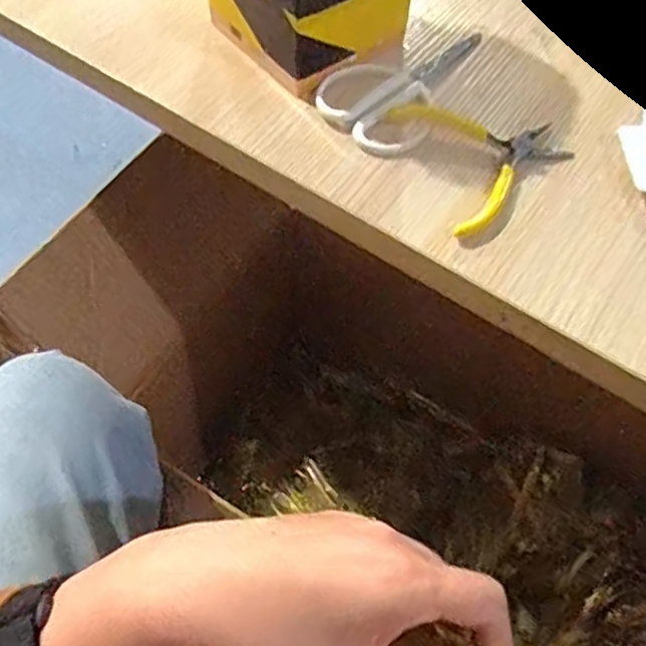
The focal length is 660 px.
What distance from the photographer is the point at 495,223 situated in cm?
39.7

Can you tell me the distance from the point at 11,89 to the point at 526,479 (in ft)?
4.436

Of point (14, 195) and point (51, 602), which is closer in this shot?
point (51, 602)

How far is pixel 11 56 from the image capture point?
1.498m

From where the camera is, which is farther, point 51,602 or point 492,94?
point 492,94

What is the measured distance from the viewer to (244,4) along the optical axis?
43.0 centimetres

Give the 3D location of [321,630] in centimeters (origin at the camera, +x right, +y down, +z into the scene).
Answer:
(-0.1, 11.6, 25.0)

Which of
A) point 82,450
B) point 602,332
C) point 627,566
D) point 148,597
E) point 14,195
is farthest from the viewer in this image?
point 14,195

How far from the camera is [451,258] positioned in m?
0.385

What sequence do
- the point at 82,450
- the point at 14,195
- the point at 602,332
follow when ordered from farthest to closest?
the point at 14,195 > the point at 82,450 > the point at 602,332

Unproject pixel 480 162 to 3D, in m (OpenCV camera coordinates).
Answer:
(0.101, -0.103, 0.424)

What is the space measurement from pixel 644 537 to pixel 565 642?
156mm

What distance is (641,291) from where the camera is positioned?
376 mm

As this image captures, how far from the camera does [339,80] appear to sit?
0.443 meters

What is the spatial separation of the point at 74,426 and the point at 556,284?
345 mm

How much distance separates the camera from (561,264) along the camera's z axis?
0.385 meters

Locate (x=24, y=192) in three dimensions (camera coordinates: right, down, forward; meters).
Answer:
(-0.665, -0.292, 1.476)

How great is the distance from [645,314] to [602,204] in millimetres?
80

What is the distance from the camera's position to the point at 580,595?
786 millimetres

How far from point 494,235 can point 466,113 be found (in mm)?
103

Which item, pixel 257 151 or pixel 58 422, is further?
pixel 58 422

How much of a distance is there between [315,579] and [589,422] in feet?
2.271

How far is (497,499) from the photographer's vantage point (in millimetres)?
855
